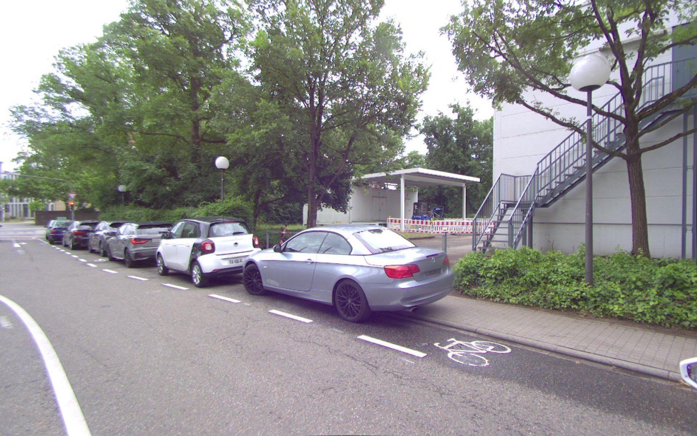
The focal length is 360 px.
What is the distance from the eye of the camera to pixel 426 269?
17.6 ft

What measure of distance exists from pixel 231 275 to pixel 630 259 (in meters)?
8.56

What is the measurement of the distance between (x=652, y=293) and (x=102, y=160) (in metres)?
32.7

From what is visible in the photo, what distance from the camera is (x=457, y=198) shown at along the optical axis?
130 feet

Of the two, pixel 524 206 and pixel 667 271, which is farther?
pixel 524 206

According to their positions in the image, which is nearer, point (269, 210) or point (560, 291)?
point (560, 291)

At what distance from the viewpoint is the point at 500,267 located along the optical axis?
270 inches

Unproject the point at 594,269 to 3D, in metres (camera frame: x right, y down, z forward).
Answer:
(4.47, 0.86, 6.57)

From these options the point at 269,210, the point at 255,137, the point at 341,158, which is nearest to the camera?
the point at 255,137

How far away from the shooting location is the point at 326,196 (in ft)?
60.7

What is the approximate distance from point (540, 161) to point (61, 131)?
98.7ft

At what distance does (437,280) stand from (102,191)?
105 feet

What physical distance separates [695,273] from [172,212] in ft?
57.8

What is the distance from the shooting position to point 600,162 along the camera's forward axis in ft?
36.3

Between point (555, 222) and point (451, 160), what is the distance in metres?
28.0

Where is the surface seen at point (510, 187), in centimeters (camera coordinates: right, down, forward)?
(578, -116, 1298)

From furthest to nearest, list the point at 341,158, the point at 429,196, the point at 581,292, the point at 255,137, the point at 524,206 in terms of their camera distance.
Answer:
the point at 429,196, the point at 341,158, the point at 255,137, the point at 524,206, the point at 581,292

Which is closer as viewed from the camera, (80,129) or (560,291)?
(560,291)

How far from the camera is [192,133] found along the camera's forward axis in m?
20.9

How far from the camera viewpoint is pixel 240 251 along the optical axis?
27.9 feet

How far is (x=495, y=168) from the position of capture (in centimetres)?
1337

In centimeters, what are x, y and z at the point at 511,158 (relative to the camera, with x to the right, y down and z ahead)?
(581, -215, 1296)

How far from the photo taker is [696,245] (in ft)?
31.5
